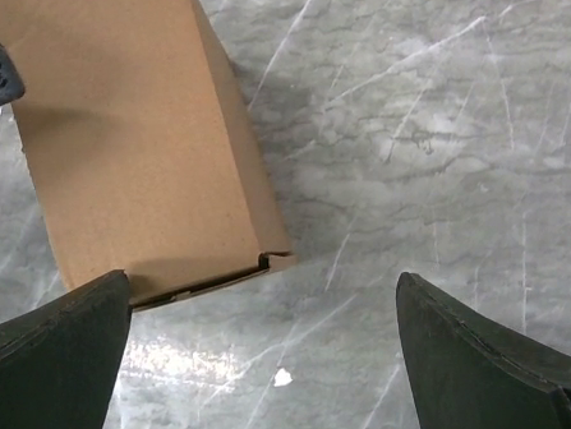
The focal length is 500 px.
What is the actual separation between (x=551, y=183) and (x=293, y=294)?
0.138m

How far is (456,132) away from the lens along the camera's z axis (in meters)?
0.252

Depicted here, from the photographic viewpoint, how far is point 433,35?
258 mm

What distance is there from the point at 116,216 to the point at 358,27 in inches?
6.79

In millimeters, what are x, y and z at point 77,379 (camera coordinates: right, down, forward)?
(-47, 37, 111)

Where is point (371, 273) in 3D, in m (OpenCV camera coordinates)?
(0.043, 0.030, 0.251)

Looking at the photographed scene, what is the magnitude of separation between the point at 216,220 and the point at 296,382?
0.130m

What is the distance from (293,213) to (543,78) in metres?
0.142

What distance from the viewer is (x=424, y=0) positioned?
25.9 centimetres

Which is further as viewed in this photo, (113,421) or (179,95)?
(113,421)

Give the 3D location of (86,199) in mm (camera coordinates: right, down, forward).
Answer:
(-59, -4, 149)

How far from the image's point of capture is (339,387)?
0.248 meters

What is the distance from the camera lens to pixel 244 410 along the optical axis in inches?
9.88

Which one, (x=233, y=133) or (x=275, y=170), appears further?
(x=275, y=170)

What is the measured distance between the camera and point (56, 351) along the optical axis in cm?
10.1

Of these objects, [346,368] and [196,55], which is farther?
[346,368]

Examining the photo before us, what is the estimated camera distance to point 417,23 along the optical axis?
25.9cm

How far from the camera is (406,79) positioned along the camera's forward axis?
25.7cm

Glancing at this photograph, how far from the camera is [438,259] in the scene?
0.248m

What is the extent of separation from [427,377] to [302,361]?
13.6 centimetres

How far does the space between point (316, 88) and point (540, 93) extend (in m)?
0.112
